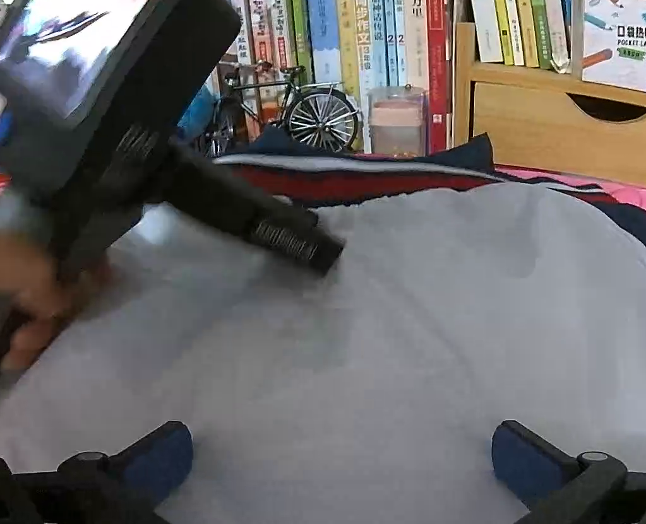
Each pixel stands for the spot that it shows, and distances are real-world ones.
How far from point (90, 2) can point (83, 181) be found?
5.8 cm

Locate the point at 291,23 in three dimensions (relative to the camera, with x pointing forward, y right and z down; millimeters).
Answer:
(396, -30, -219)

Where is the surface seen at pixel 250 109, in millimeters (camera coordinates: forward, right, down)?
(438, -70, -147)

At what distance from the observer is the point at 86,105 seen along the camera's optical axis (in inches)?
4.59

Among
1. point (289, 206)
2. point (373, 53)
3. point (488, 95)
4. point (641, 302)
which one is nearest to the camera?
point (641, 302)

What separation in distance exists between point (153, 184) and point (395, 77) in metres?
0.305

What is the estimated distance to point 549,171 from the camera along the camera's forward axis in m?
0.351

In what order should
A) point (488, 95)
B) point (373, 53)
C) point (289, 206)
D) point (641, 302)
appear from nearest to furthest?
1. point (641, 302)
2. point (289, 206)
3. point (488, 95)
4. point (373, 53)

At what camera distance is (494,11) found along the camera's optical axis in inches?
14.49

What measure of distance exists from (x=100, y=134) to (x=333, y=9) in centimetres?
35.3

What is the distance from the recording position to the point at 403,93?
385mm

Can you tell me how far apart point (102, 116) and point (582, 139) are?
0.343 m

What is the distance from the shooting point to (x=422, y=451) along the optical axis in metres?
0.124

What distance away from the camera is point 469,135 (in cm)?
37.2

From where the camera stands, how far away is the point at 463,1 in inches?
14.03

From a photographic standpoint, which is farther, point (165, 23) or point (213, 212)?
point (213, 212)

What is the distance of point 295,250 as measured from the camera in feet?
0.633

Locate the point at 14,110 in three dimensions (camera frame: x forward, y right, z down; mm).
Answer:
(123, -98, -51)

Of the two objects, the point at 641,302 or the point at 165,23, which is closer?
the point at 165,23

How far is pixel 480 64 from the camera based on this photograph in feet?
1.179

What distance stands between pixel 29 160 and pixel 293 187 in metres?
0.167

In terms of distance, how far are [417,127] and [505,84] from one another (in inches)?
3.22
